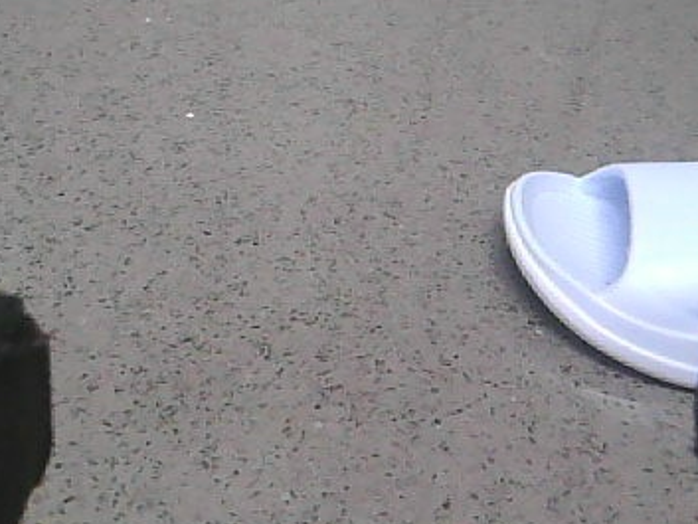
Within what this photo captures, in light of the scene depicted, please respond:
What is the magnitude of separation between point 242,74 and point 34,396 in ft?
1.412

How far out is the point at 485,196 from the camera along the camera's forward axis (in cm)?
44.5

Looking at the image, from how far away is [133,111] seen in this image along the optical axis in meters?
0.472

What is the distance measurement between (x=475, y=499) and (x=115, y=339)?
5.42 inches

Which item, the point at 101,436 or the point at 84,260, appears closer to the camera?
the point at 101,436

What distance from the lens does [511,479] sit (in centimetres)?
32.2

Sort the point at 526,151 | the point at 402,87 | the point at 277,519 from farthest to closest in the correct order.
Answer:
the point at 402,87 > the point at 526,151 > the point at 277,519

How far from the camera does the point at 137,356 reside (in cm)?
35.0

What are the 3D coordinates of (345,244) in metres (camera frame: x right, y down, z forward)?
(-0.002, -0.008, 0.409)

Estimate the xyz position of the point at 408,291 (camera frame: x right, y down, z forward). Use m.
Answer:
(0.024, 0.012, 0.390)

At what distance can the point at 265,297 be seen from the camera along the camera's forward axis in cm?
37.9

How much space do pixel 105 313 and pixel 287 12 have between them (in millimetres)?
272

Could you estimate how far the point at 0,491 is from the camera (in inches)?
3.63

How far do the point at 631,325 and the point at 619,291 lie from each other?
0.042ft

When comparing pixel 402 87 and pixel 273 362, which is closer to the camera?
pixel 273 362

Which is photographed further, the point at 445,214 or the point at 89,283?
the point at 445,214

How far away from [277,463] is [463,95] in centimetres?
26.3

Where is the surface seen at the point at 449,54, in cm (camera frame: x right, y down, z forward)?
(5.8, -12.0, 55.2)

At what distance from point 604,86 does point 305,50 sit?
171 millimetres

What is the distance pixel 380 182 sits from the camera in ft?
1.460

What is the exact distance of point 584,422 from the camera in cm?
34.5

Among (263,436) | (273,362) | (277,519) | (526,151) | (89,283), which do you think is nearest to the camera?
(277,519)

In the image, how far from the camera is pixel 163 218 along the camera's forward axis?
41.0cm
